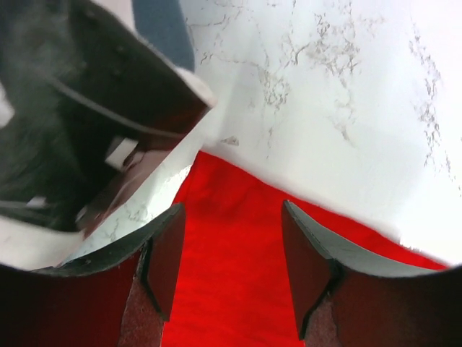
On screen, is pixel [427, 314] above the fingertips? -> No.
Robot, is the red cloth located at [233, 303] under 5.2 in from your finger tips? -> Yes.
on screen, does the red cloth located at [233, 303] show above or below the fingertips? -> Below.
